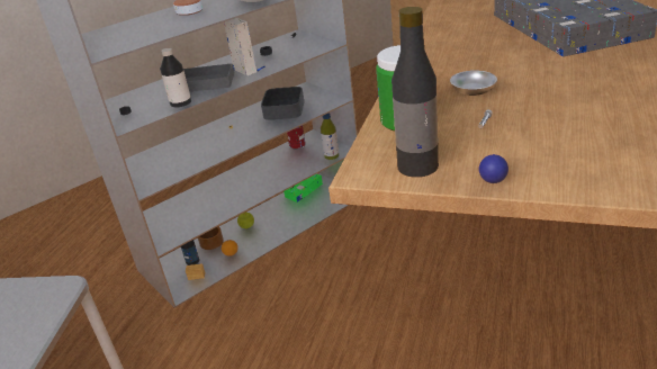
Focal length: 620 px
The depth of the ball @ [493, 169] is 815 millimeters.
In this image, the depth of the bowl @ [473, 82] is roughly 1110 millimeters.
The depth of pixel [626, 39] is 1187 millimeters.
